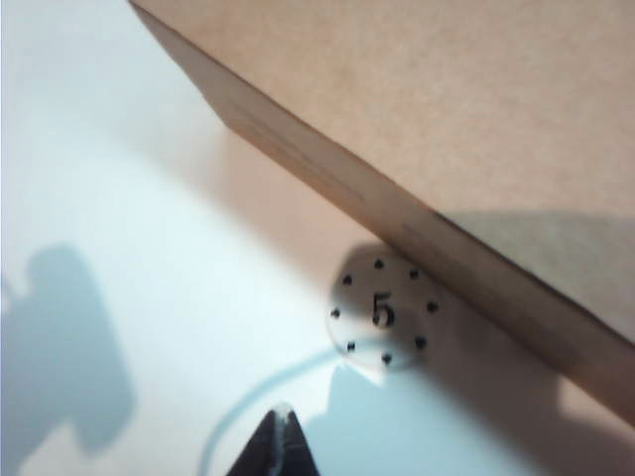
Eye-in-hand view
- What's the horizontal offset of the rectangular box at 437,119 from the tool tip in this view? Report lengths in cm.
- Something like 3.2 cm right.
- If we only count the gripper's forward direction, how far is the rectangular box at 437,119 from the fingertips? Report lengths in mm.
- Looks like 30 mm.
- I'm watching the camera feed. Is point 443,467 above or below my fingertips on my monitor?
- Point 443,467 appears below the fingertips in the picture.
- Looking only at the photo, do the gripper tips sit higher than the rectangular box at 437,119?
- No.
